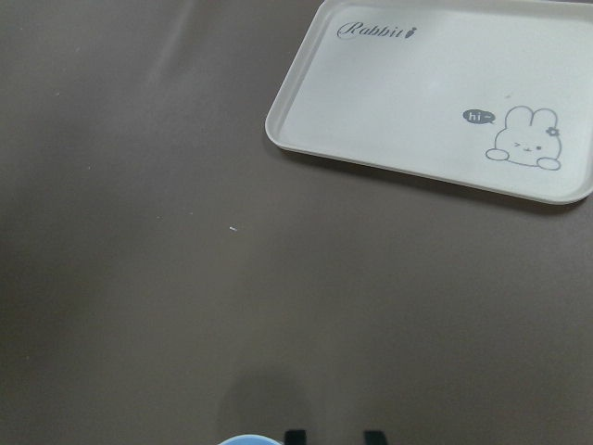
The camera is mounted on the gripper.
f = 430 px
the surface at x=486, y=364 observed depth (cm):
32
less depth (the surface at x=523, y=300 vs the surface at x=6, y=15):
surface at x=523, y=300
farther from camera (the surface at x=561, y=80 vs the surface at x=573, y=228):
surface at x=561, y=80
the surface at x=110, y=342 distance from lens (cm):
40
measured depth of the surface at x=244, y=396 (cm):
35
